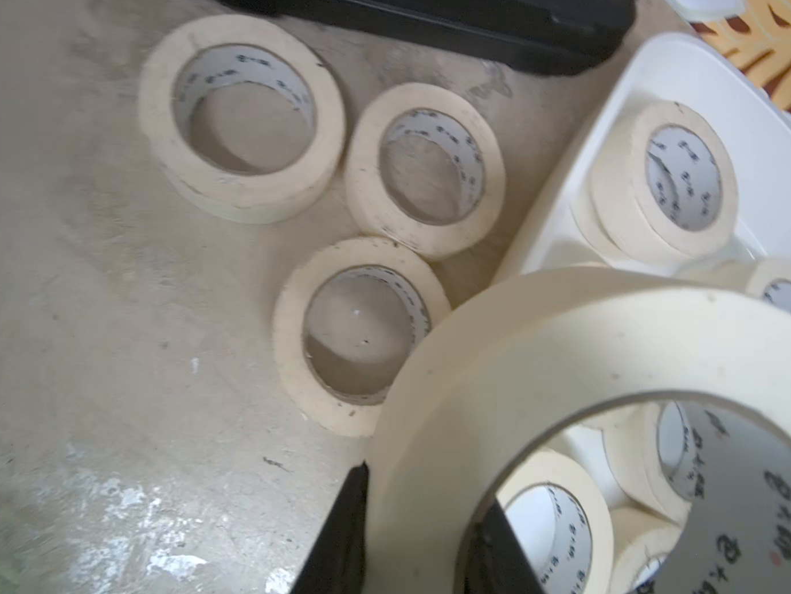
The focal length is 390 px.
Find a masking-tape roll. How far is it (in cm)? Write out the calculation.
Position in the image: (219, 52)
Edges: (186, 198), (293, 37)
Size in pixels = sqrt((293 - 186)**2 + (198 - 37)**2) = 193 px
Actual size ~ 11.8 cm
Distance = focal length * actual size / size in pixels = 390 * 11.8 / 193 = 23.8 cm
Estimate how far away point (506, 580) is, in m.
0.062
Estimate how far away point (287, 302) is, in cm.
22.4
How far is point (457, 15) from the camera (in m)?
0.281
